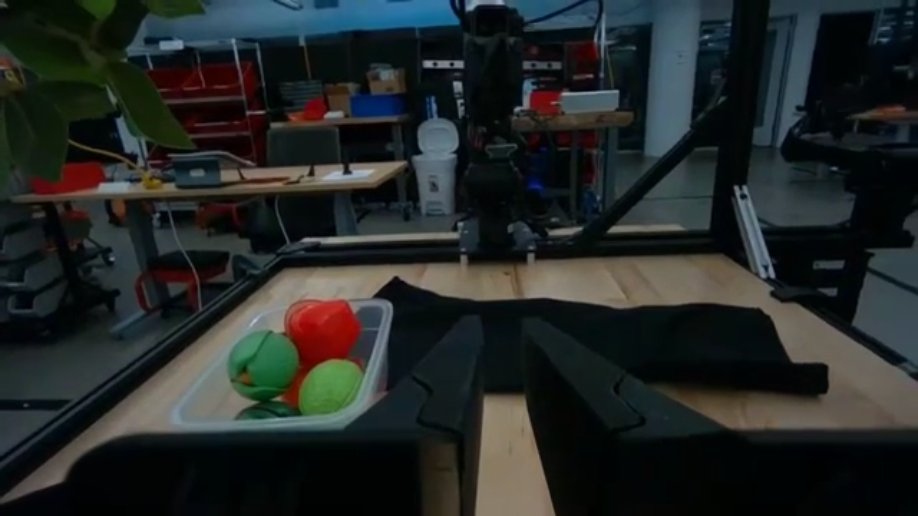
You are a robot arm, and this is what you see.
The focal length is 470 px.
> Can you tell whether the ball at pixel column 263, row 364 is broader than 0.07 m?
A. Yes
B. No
B
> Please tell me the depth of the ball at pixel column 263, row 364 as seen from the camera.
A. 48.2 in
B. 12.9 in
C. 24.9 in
B
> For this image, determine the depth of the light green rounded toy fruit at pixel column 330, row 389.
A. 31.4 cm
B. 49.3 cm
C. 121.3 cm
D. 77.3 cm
A
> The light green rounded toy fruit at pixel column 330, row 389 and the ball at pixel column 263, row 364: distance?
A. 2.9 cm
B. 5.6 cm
B
